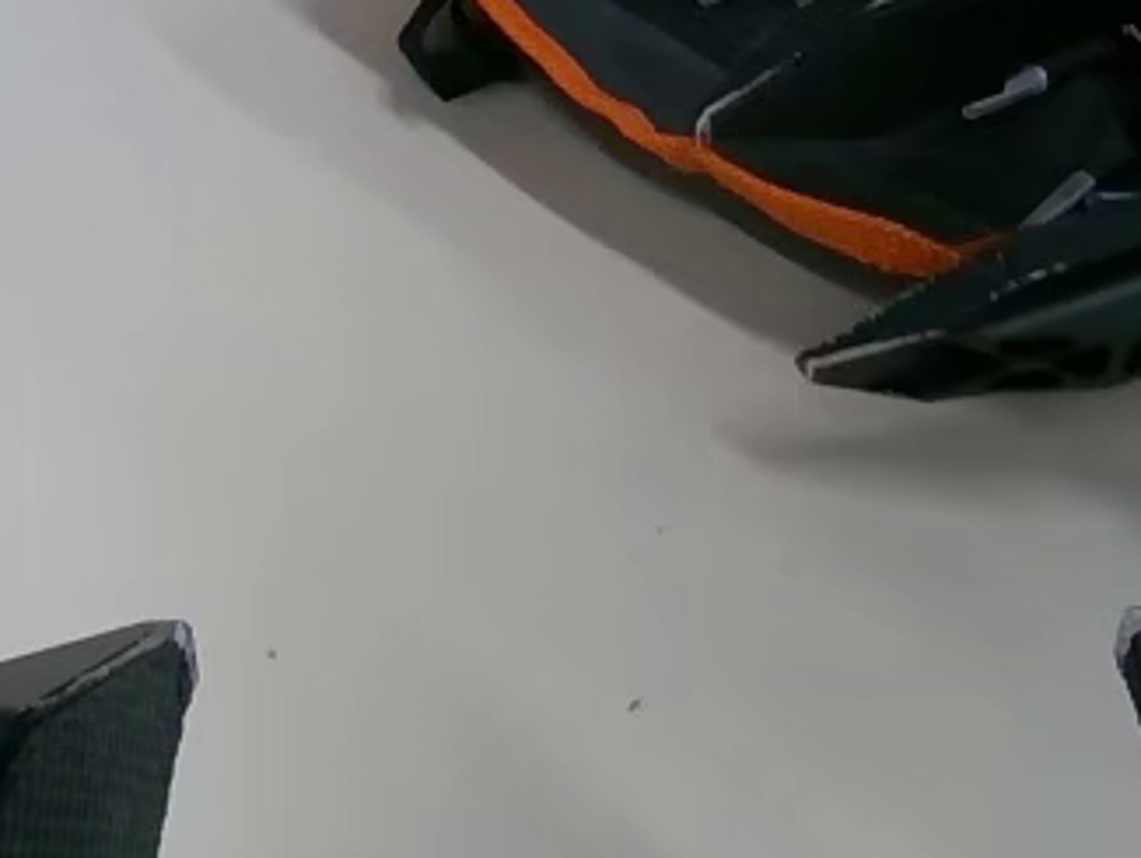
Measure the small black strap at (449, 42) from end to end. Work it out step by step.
Physical span ~ 1.7 cm
Endpoints: (421, 8), (484, 83)
Apparent span = sqrt((484 - 421)**2 + (83 - 8)**2) = 98 px
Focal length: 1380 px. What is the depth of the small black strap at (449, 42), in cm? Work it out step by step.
Distance = focal length * physical span / apparent span = 1380 * 1.7 / 98 = 23.9 cm
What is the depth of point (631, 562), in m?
0.183
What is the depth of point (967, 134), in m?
0.202
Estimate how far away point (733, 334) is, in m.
0.216
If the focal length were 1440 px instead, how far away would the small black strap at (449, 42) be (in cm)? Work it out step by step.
Distance = focal length * physical span / apparent span = 1440 * 1.7 / 98 = 25.0 cm
